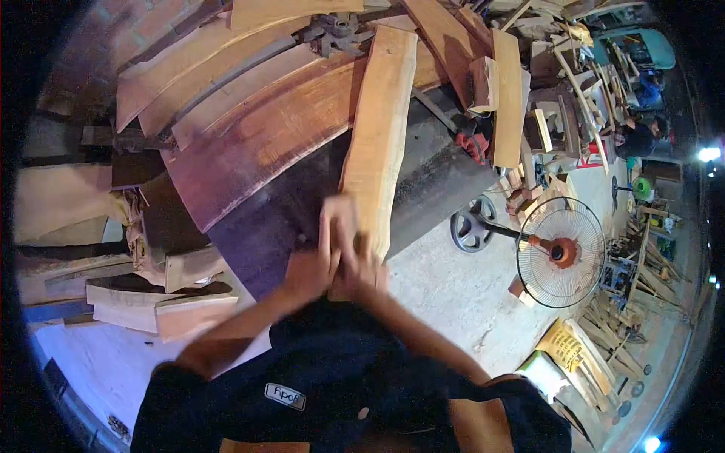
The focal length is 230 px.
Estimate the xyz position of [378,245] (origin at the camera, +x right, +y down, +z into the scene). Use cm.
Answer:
(1.8, 3.3, 46.5)

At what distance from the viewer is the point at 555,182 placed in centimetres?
145.0

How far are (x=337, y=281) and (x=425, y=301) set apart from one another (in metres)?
1.175

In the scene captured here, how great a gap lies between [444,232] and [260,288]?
1.141 meters

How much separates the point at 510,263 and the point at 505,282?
156mm

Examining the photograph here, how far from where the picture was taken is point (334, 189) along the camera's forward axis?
448mm

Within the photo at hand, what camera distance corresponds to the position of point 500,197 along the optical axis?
141.8 cm

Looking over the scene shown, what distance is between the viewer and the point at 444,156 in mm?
488

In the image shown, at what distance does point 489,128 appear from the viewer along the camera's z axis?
1.539 feet

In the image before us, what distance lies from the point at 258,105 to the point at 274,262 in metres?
0.313

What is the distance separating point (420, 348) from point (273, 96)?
1.740ft

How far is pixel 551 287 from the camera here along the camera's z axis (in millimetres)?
720

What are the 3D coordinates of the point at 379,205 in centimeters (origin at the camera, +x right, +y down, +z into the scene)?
(2.0, -4.5, 44.9)

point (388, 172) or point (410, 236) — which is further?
point (410, 236)

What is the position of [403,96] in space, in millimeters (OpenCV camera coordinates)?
(68, -267, 410)

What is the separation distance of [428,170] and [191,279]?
0.921m

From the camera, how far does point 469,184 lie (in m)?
0.516

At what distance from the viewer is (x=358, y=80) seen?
39.8 centimetres

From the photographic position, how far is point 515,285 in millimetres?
1578
